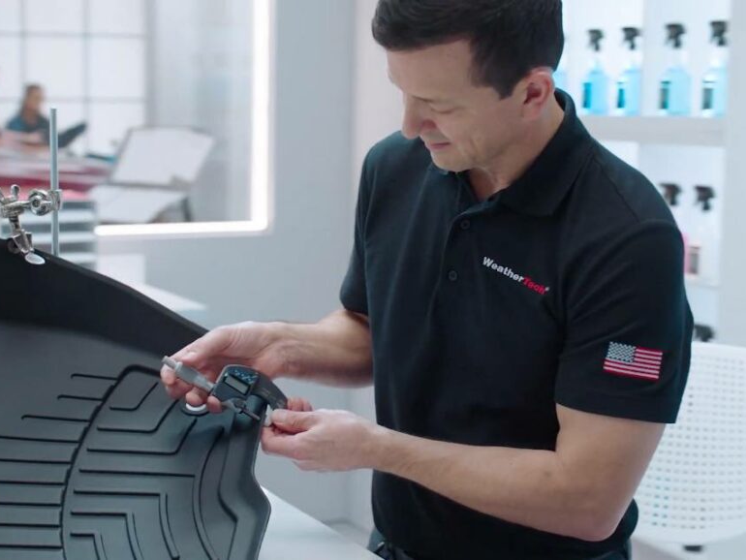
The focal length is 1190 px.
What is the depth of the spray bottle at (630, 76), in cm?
280.9
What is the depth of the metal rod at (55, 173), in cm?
146.9
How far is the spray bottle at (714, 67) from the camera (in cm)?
258.8
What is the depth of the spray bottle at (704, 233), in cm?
270.5
